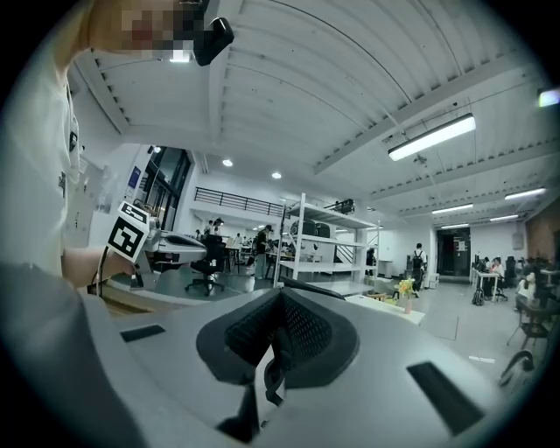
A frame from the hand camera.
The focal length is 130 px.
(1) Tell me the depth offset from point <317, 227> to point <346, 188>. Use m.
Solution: I'd say 0.96 metres.
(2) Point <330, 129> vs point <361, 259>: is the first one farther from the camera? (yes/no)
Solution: no
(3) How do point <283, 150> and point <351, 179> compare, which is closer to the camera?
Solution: Should be point <283, 150>.
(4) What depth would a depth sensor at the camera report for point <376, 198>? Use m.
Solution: Around 3.10 metres.
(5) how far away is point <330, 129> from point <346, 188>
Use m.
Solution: Around 1.72 metres, point to point.
